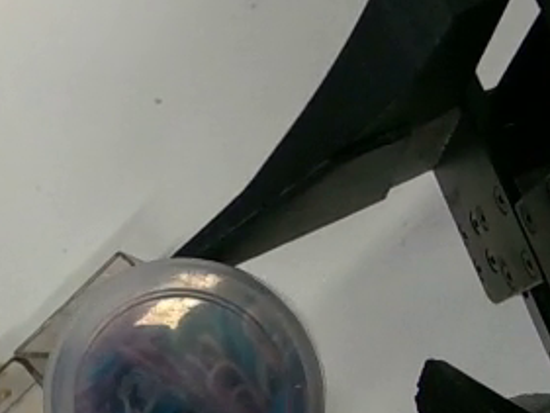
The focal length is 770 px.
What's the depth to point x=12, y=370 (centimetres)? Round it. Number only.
41
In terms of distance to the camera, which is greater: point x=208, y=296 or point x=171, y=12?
point x=171, y=12
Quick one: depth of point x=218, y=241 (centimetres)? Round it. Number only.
18
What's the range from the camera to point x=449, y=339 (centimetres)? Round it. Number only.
43
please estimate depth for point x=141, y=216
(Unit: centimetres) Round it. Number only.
46
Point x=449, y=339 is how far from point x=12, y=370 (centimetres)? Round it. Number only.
25
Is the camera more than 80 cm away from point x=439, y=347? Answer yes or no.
No.
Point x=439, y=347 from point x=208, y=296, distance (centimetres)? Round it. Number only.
30
